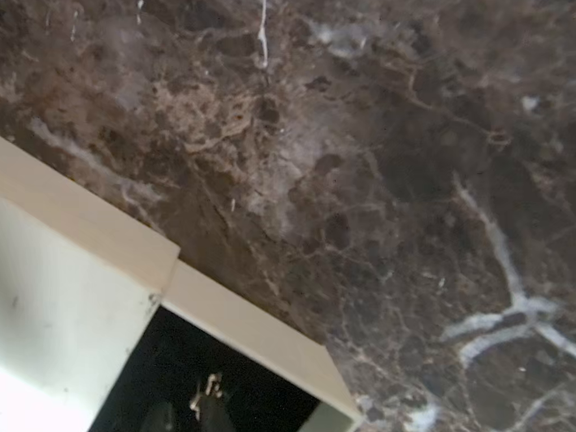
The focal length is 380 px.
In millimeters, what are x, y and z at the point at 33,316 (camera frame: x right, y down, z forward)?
(-61, 23, 80)

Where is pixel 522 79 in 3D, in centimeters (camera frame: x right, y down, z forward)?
(6.3, -3.6, 12.8)

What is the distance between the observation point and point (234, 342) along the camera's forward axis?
9.3cm

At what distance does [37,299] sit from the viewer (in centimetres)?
8.0

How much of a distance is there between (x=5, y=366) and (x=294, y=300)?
0.087 m

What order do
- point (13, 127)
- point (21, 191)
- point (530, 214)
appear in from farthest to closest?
point (530, 214)
point (13, 127)
point (21, 191)

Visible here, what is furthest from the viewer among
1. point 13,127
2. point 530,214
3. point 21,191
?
point 530,214

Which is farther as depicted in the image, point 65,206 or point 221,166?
point 221,166

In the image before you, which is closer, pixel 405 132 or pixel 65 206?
pixel 65 206

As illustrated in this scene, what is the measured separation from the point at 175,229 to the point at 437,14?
9.5 centimetres

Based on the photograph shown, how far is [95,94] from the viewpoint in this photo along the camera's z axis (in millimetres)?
106

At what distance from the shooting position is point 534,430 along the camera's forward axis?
15.5 cm

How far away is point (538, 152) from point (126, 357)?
0.129 metres

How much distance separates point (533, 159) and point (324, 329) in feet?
0.253

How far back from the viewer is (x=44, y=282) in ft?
0.260

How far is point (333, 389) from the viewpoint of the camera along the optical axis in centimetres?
11.0

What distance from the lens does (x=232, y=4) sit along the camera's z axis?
109mm

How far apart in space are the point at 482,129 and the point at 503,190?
0.019m

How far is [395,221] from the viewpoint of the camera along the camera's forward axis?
13.1cm

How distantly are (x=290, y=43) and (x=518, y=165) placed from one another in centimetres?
7.5

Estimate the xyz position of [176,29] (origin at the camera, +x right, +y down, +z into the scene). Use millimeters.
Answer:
(-33, -52, 107)

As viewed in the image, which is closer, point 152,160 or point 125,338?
point 125,338

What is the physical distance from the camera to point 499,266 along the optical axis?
0.460 ft
